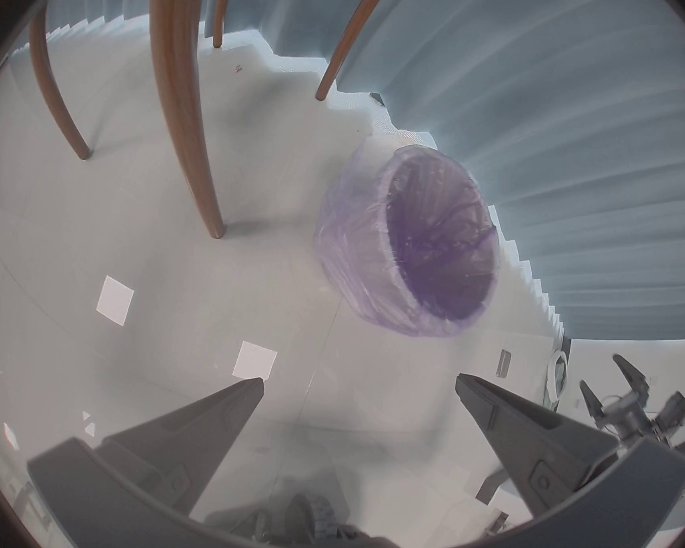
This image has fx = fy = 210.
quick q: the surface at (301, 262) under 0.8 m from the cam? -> Yes
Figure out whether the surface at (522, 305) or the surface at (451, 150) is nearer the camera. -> The surface at (451, 150)
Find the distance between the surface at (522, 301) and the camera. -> 0.803 m
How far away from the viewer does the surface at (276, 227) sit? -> 0.387 m
